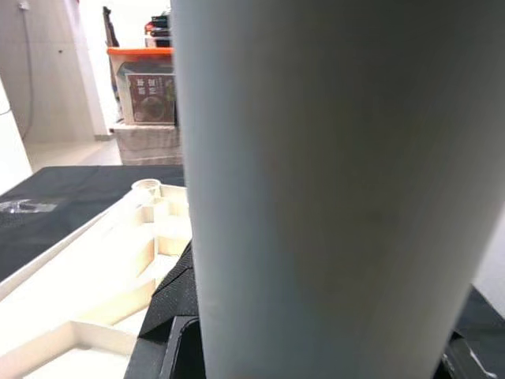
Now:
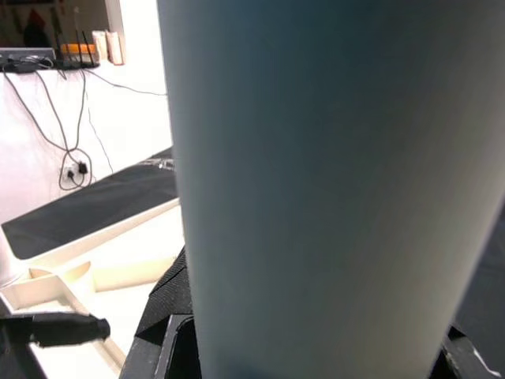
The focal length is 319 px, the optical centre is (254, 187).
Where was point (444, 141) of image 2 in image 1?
out of view
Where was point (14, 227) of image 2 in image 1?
out of view
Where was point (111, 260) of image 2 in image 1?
out of view
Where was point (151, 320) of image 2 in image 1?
on the gripper
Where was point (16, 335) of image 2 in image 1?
out of view
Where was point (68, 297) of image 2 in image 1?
out of view
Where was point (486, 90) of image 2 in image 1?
out of view
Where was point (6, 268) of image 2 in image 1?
out of view
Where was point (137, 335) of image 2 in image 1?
on the gripper
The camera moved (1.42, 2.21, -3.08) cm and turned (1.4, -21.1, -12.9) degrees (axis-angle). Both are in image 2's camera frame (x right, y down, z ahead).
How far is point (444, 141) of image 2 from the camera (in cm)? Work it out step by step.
Match in image 1: out of view, so can't triangulate
Estimated depth ≈ 4.1 cm
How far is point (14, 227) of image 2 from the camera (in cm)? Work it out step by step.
Match in image 1: out of view, so can't triangulate
Estimated depth ≈ 49.9 cm
